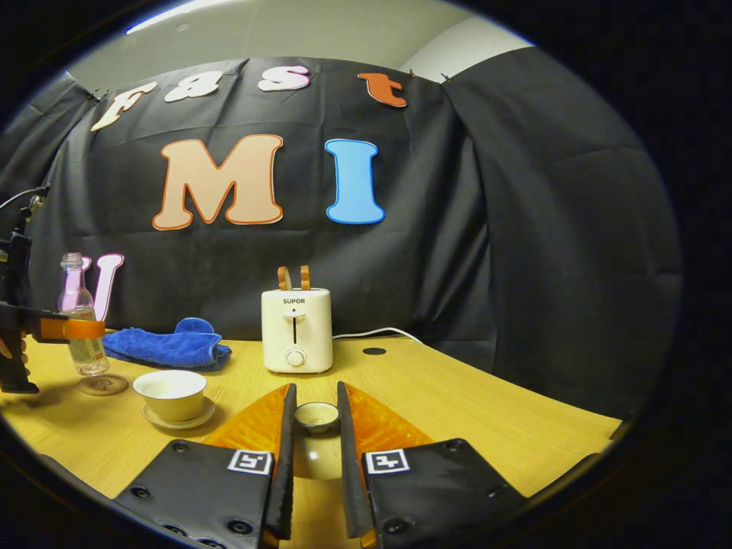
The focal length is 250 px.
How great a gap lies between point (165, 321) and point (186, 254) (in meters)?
0.238

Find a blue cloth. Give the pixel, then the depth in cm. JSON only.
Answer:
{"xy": [167, 347], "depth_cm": 34.8}

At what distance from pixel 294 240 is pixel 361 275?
0.694 ft

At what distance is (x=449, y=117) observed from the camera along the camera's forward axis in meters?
0.737

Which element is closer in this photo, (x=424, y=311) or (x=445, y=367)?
(x=445, y=367)

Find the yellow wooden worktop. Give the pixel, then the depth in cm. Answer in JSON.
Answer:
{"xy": [441, 396], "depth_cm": 29.4}

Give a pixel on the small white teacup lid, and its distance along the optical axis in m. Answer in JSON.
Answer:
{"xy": [317, 416], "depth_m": 0.109}

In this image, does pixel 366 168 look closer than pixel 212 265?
No

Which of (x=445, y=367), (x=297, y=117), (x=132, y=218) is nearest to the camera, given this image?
(x=445, y=367)

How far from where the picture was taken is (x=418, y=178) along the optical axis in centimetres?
70.7

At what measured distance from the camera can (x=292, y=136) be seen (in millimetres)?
615

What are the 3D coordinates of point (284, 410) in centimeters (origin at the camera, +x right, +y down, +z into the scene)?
(-3.7, 7.7, 9.8)

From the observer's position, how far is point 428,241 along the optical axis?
69.4 centimetres

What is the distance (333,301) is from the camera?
650 mm

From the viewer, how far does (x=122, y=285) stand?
1.488 feet

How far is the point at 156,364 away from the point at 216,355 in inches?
5.11

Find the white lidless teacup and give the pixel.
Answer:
[170, 393]

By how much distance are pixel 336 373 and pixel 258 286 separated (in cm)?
35.4

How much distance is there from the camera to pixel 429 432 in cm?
20.5

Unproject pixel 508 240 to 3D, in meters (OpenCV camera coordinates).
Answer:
(0.420, -0.111, 0.622)

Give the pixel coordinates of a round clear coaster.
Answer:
(103, 385)

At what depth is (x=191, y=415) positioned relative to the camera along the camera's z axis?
169 millimetres
